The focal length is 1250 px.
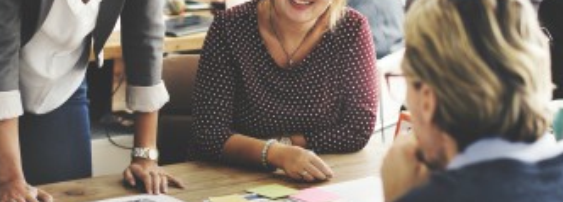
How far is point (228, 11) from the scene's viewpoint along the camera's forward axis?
2706mm

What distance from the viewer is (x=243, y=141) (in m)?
2.49

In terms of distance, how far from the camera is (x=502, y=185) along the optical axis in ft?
4.50

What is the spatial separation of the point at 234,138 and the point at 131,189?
0.96 ft

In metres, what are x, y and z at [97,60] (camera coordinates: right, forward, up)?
(-0.39, 2.65, 0.09)

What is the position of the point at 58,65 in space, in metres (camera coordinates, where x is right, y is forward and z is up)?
(-0.44, 2.46, 0.07)

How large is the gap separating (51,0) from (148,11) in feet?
0.70

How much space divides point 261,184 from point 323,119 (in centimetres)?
33

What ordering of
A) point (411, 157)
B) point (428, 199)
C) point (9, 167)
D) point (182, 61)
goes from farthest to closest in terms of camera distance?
point (182, 61)
point (9, 167)
point (411, 157)
point (428, 199)

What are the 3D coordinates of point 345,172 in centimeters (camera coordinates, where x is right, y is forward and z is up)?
(12, 246, -14)

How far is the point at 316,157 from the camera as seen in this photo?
240cm

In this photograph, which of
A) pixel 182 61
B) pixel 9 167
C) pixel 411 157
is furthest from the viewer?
pixel 182 61

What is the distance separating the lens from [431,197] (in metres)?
1.36

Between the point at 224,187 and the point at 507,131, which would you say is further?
the point at 224,187

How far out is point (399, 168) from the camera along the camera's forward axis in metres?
1.66

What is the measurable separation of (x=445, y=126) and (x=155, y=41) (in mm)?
1111

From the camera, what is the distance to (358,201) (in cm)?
227

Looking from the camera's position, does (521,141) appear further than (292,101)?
No

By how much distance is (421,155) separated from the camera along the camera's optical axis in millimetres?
1575

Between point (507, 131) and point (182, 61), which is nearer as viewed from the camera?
point (507, 131)

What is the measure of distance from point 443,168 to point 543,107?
0.14m

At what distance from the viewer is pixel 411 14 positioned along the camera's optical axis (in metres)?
1.47

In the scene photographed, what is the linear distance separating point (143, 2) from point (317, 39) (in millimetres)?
450
